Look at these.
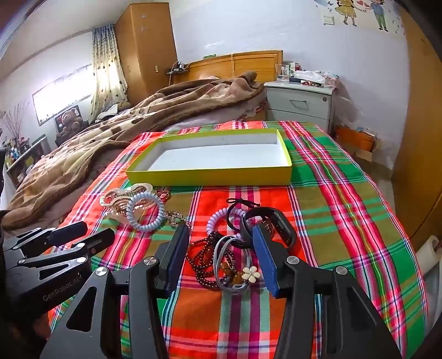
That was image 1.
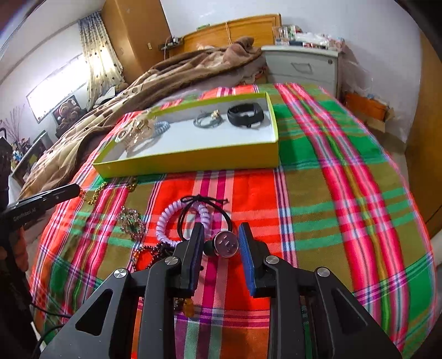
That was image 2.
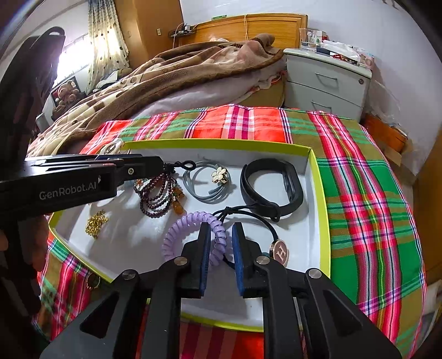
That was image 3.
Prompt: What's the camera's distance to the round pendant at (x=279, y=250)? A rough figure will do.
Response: around 11 cm

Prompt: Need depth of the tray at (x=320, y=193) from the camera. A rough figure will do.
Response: around 11 cm

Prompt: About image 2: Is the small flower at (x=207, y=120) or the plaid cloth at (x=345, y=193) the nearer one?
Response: the plaid cloth

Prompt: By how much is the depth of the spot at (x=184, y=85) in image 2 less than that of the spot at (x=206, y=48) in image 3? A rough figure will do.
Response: 39 cm

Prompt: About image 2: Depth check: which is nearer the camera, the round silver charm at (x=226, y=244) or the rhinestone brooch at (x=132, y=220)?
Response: the round silver charm

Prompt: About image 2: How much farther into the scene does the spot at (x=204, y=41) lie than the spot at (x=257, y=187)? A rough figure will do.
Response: around 105 cm

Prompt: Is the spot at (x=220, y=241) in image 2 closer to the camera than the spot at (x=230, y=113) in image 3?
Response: yes

